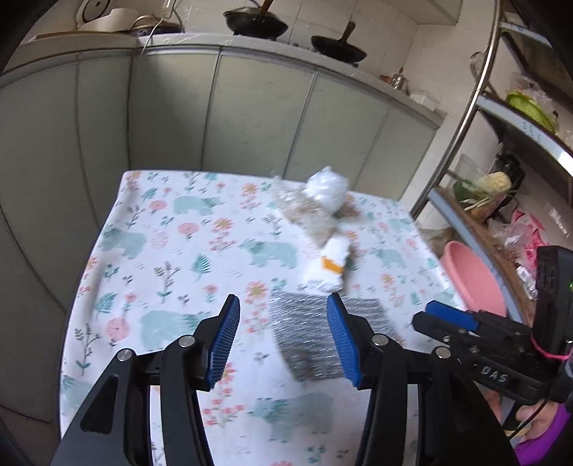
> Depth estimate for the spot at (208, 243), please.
9.0 inches
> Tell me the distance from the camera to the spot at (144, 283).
6.8 inches
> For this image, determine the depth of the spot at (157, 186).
10.4 inches
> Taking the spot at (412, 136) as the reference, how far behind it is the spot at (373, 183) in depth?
8.4 inches
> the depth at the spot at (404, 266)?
11.8 inches
